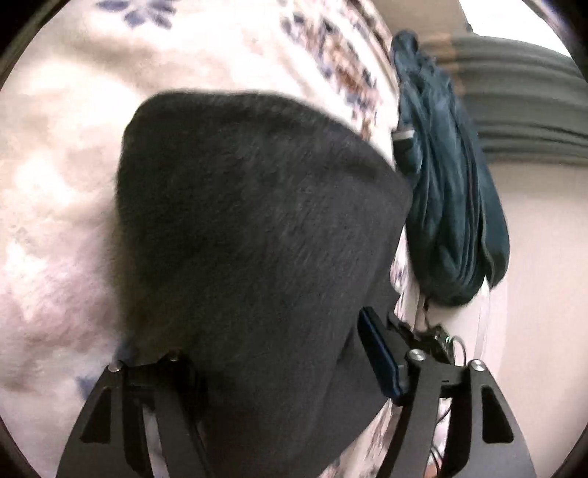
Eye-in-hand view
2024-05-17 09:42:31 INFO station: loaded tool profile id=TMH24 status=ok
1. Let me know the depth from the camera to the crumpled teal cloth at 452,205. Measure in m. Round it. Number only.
0.37
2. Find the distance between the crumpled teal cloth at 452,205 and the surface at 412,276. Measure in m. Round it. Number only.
0.19
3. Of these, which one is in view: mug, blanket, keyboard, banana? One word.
Blanket
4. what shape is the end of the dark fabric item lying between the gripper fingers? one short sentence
It has a broad, rounded end.
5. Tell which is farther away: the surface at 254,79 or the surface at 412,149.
surface at 412,149
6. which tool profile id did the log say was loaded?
TMH24
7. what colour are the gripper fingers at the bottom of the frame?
Black
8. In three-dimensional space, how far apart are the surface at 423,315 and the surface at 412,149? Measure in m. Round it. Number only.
0.54
